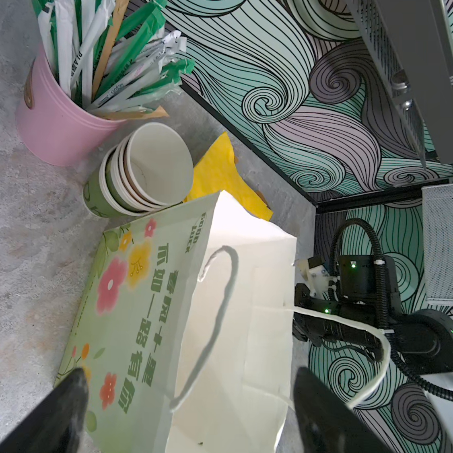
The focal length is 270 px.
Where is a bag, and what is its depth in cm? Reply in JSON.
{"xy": [144, 324], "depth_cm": 23.6}
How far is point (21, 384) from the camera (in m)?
0.333
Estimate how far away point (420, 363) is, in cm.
33.1
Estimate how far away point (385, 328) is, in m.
0.357
